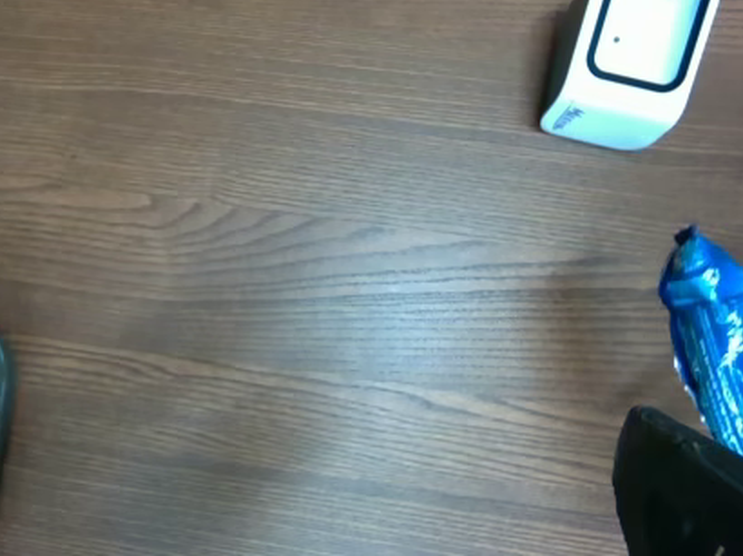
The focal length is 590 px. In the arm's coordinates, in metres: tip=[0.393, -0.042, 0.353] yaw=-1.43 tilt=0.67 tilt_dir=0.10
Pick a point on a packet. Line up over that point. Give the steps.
Packet: pixel (738, 364)
Spot straight below the gripper: (279, 378)
Offset right in the picture ≈ 0.242 m
Offset up in the picture ≈ 0.012 m
Picture right, in the arm's axes = (cos(yaw), sin(yaw)) = (cos(-1.43), sin(-1.43)) = (0.140, -0.990)
Picture up, in the arm's axes = (-sin(yaw), cos(yaw)) = (0.990, 0.140)
Move = offset right * picture right + offset up * picture up = 0.242 * (0.140, -0.990) + 0.012 * (0.990, 0.140) = (0.046, -0.238) m
Target = tip + move = (0.393, -0.042) + (0.046, -0.238) = (0.439, -0.280) m
Distance to move = sqrt(0.046^2 + (-0.238)^2) = 0.242 m
Lined up before the move (within 0.02 m)? 0.242 >= 0.02, so no
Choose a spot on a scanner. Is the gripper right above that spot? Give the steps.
Scanner: pixel (633, 49)
Spot straight below the gripper: (279, 378)
Offset right in the picture ≈ 0.251 m
Offset up in the picture ≈ 0.235 m
Picture right, in the arm's axes = (cos(yaw), sin(yaw)) = (cos(-1.43), sin(-1.43)) = (0.140, -0.990)
Picture up, in the arm's axes = (-sin(yaw), cos(yaw)) = (0.990, 0.140)
Move = offset right * picture right + offset up * picture up = 0.251 * (0.140, -0.990) + 0.235 * (0.990, 0.140) = (0.268, -0.216) m
Target = tip + move = (0.393, -0.042) + (0.268, -0.216) = (0.661, -0.258) m
Distance to move = sqrt(0.268^2 + (-0.216)^2) = 0.344 m
Lined up (within 0.02 m)? 0.344 >= 0.02, so no
